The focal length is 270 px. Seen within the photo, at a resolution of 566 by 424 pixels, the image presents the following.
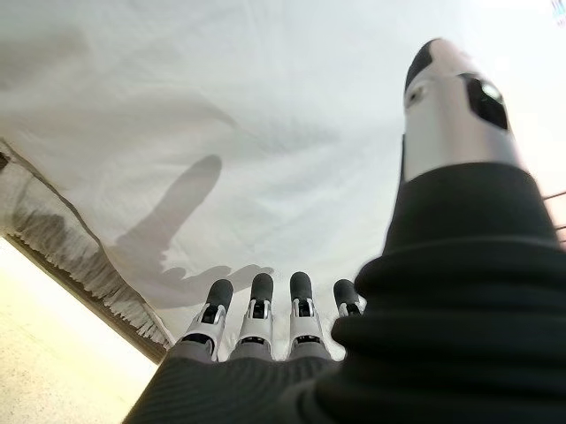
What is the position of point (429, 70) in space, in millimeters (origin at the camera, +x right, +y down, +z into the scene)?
(41, -39, 72)

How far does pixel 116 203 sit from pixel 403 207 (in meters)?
0.199

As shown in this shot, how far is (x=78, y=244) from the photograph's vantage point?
0.216 m

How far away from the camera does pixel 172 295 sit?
0.229m

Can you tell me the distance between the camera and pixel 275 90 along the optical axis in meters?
0.169

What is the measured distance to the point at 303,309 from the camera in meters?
0.141

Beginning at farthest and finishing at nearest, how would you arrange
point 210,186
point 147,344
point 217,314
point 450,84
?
point 147,344, point 210,186, point 217,314, point 450,84

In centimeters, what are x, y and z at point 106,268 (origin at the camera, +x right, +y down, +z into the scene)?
(-14.0, 4.5, 22.7)

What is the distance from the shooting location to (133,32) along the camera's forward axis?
14.8 centimetres

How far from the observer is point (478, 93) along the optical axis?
64 mm

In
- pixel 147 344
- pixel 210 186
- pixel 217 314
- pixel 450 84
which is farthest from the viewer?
pixel 147 344

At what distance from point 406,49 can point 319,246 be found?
161 millimetres

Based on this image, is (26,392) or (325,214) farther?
(26,392)

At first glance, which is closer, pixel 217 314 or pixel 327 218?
pixel 217 314

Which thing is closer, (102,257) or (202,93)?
(202,93)

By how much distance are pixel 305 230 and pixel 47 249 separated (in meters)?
0.214

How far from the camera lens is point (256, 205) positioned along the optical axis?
0.653 ft

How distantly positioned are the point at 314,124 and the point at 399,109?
0.226 feet

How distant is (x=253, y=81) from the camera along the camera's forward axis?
16.4 centimetres

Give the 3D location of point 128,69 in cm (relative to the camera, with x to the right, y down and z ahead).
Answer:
(-8.0, -8.0, 15.0)

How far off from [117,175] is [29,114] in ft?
0.178

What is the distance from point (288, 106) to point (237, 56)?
1.62 inches

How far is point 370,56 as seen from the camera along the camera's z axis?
0.612 feet
